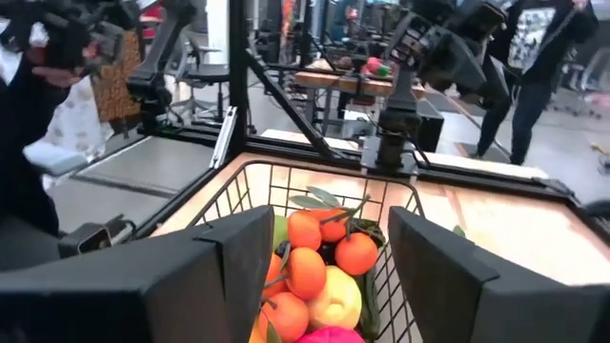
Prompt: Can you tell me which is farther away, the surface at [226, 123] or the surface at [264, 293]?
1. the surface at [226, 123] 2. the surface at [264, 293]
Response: 1.

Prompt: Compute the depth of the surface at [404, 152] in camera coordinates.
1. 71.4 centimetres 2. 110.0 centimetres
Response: 1.

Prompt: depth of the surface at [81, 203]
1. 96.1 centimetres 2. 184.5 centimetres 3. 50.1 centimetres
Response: 2.

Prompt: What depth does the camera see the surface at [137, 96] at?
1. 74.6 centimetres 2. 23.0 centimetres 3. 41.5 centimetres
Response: 1.

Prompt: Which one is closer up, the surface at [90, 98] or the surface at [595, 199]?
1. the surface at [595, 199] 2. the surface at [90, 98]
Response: 1.

